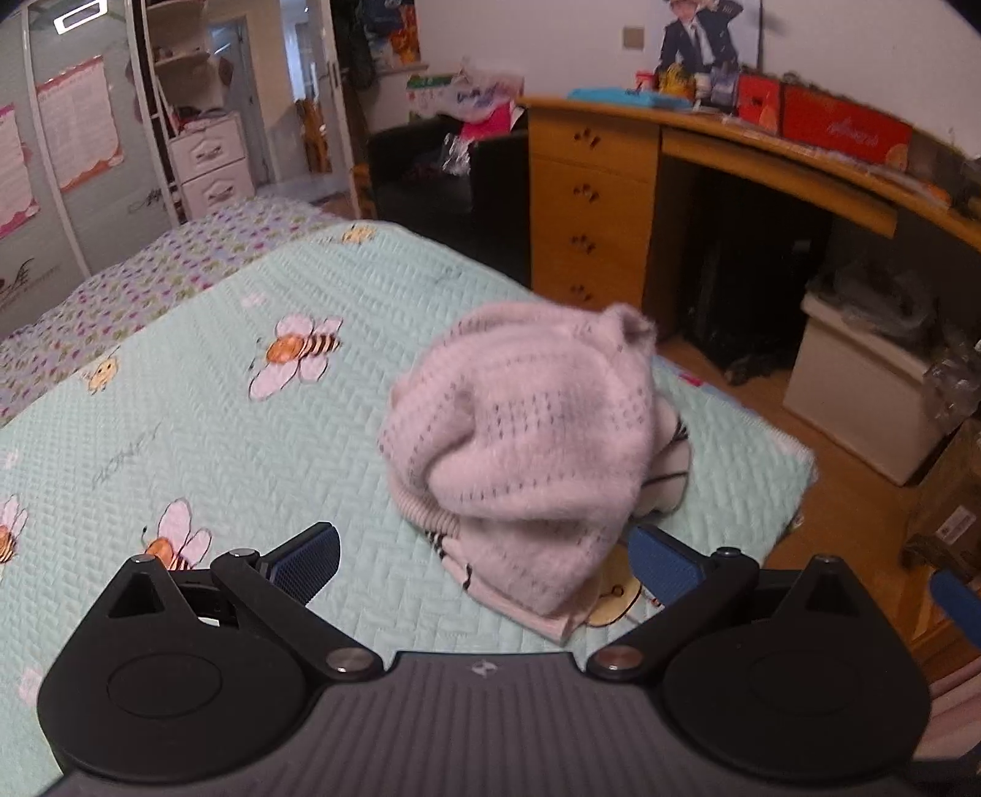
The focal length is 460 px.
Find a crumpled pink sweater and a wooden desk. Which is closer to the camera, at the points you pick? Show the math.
Crumpled pink sweater: pixel (522, 454), depth ≈ 26.9 cm
Wooden desk: pixel (595, 203), depth ≈ 102.9 cm
Comparison: 26.9 < 102.9
Closer to the camera: crumpled pink sweater
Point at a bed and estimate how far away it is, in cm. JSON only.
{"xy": [184, 430], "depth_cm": 49.6}
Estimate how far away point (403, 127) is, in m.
1.489
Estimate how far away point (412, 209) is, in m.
1.326
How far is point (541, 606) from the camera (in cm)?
27.4
